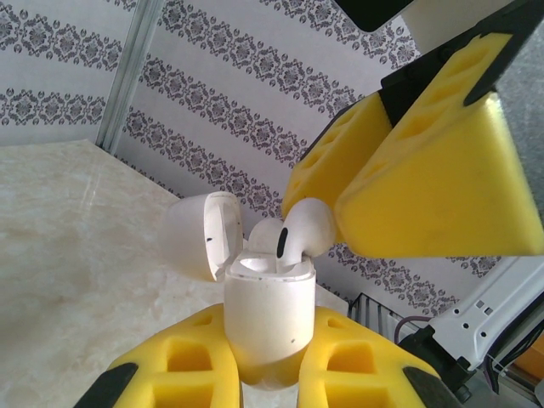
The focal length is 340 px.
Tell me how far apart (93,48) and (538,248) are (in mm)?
818

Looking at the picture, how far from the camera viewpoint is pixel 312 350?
0.07 m

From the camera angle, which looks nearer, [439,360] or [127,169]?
[439,360]

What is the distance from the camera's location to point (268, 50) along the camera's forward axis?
695 millimetres

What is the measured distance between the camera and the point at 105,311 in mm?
406

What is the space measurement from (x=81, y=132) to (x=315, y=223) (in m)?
0.84

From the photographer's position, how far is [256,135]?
29.46 inches

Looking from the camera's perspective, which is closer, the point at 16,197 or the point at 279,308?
the point at 279,308

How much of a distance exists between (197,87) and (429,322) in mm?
652

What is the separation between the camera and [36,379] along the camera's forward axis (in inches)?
12.08

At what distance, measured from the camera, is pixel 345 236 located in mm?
83

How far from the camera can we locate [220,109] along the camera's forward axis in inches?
29.82

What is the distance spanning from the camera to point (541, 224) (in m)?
0.07

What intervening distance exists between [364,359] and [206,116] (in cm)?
75.7

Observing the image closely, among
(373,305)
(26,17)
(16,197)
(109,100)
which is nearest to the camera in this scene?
(16,197)

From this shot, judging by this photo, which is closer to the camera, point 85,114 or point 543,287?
point 543,287

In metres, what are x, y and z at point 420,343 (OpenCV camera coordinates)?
(0.190, 0.169, 0.409)

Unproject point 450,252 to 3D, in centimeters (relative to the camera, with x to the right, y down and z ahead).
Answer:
(4.1, 1.0, 7.4)

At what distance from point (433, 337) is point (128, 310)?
0.38 meters

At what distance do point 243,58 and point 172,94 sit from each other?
0.19 meters

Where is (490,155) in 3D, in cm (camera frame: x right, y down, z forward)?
(4.4, -1.0, 6.5)

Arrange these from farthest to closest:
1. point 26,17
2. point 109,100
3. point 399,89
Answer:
1. point 109,100
2. point 26,17
3. point 399,89

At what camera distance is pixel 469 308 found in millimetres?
390
